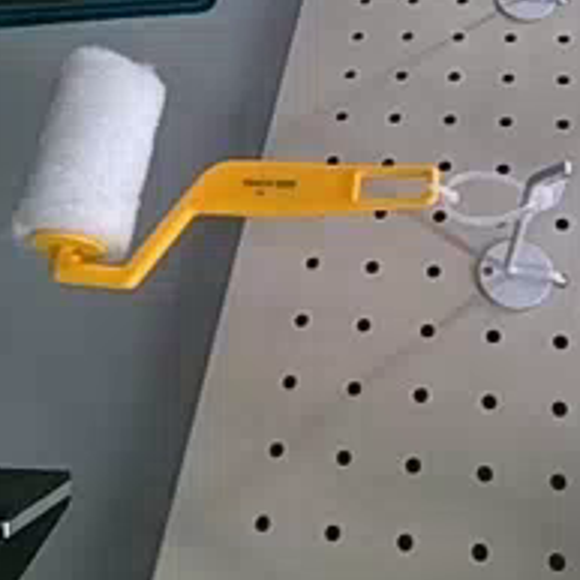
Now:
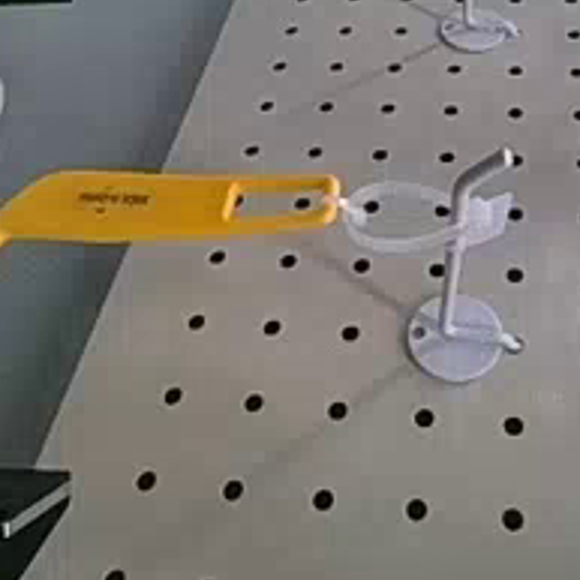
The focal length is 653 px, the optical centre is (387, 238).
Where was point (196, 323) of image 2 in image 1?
[312, 264]
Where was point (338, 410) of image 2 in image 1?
[427, 330]
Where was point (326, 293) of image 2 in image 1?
[412, 239]
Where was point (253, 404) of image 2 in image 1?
[364, 325]
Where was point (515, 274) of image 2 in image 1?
[562, 224]
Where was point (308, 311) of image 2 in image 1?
[399, 254]
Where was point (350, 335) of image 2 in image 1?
[433, 272]
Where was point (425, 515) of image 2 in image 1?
[495, 405]
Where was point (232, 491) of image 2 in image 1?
[354, 389]
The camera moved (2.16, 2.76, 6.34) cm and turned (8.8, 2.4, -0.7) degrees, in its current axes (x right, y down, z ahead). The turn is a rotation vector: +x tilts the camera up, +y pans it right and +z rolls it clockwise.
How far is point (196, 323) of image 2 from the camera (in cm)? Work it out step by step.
In image 1: (312, 264)
Lens distortion: small
Without the rotation = (312, 264) rotated by (-8.8, -2.4, 0.7) degrees = (282, 365)
Disparity in x = 282 − 196 = 86 px
Pixels from centre = 282 − 387 = -105 px
Depth = (focal length × move right − pixels from centre × move ahead) ÷ disparity = (653 × 2.16 − (-105) × 6.34) ÷ 86 = (1410.48 − (-665.7)) ÷ 86 = 2076.18 ÷ 86 = 24.1 cm
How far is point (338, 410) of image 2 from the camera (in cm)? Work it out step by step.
In image 1: (427, 330)
Lens distortion: small
Without the rotation = (427, 330) rotated by (-8.8, -2.4, 0.7) degrees = (399, 435)
Disparity in x = 399 − 338 = 61 px
Pixels from centre = 399 − 387 = 12 px
Depth = (focal length × move right − pixels from centre × move ahead) ÷ disparity = (653 × 2.16 − 12 × 6.34) ÷ 61 = (1410.48 − 76.08) ÷ 61 = 1334.4 ÷ 61 = 21.9 cm
